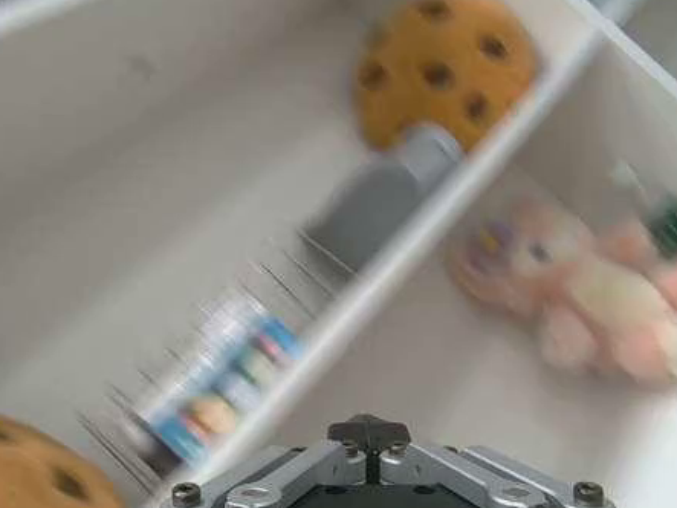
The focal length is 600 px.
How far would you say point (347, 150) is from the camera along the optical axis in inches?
28.80

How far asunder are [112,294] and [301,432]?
0.229m

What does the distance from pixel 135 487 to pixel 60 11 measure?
1.169 ft

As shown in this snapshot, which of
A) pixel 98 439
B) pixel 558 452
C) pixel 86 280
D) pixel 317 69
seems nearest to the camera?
pixel 98 439

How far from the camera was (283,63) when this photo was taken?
0.758 meters

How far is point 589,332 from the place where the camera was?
0.603 meters

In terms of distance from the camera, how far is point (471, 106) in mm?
661

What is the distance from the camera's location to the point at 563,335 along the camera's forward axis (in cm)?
61.6

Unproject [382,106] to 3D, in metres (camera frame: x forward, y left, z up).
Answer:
(0.712, -0.052, 0.170)

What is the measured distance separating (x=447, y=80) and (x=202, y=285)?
13.76 inches

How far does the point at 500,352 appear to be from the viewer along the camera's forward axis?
0.673 m

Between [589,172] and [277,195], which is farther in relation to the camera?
[589,172]

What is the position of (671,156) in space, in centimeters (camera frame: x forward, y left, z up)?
(72.7, -39.9, 11.5)

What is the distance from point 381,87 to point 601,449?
462 millimetres

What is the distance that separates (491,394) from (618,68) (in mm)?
393

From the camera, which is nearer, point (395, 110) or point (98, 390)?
point (98, 390)

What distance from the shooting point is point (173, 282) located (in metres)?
0.566

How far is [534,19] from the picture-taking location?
69.0cm

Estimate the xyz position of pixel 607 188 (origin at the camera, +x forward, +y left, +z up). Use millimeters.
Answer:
(786, -349, 83)

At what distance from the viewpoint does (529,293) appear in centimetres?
65.0

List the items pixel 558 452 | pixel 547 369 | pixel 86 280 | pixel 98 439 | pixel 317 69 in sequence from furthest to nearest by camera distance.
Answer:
pixel 317 69 → pixel 547 369 → pixel 558 452 → pixel 86 280 → pixel 98 439

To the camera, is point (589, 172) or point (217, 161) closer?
point (217, 161)

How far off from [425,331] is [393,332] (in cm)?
3.9
